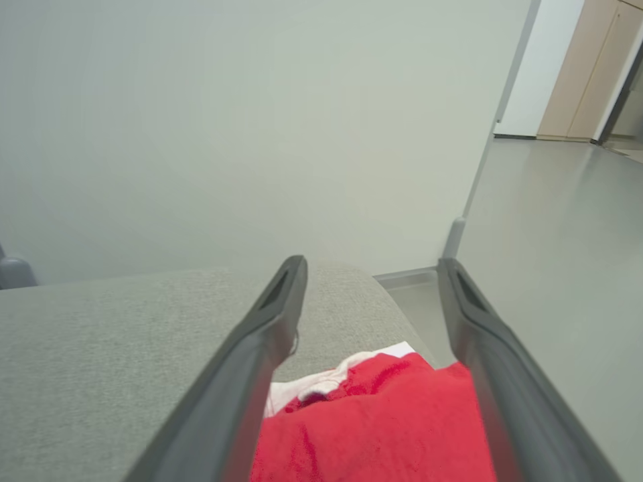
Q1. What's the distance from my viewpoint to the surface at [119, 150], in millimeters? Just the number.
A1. 563

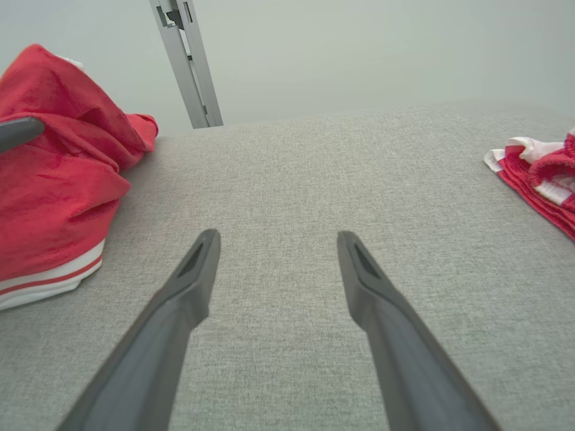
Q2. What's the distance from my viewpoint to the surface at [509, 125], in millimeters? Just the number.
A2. 322

